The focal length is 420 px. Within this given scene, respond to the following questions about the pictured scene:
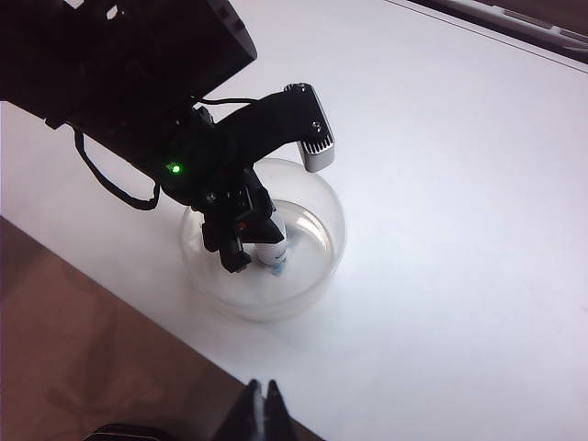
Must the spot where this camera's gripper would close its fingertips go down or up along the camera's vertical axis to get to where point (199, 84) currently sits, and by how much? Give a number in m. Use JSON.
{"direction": "up", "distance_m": 0.107}

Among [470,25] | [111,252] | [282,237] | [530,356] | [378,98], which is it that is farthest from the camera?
[470,25]

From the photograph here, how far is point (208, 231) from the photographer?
1.003ft

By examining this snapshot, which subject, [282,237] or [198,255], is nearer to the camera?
[282,237]

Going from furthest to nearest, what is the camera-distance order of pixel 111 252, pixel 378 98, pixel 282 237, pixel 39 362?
pixel 39 362, pixel 378 98, pixel 111 252, pixel 282 237

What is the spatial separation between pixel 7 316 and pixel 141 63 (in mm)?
1363

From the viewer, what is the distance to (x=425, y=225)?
1.512ft

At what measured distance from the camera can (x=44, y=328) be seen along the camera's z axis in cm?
122.9

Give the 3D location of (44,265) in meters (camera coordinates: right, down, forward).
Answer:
(-0.799, 0.144, 1.318)

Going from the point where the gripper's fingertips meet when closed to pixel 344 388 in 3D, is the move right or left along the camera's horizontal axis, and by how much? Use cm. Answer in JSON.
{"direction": "right", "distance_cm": 5.1}

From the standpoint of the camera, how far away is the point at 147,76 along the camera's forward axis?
211mm

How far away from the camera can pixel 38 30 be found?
0.601ft

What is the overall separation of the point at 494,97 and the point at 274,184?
303 mm

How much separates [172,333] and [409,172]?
1.036 ft

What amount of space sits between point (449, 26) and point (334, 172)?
0.292m

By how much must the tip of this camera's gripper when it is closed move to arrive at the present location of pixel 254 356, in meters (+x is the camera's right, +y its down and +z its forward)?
(-0.034, 0.096, 0.312)

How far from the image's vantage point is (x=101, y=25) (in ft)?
0.649

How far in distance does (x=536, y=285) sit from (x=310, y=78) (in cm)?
36.7

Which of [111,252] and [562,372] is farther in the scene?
[111,252]

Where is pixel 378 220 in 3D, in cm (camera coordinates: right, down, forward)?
(8.8, 0.1, 46.6)

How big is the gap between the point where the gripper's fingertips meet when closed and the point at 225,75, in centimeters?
16.7

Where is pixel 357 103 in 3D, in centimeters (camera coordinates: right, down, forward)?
(7.6, -15.0, 54.0)

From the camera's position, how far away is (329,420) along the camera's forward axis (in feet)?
1.247

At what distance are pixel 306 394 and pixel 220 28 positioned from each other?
32.2 centimetres

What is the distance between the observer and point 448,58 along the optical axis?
22.32 inches

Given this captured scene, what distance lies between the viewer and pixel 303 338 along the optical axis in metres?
0.413

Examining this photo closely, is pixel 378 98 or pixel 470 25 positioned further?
pixel 470 25
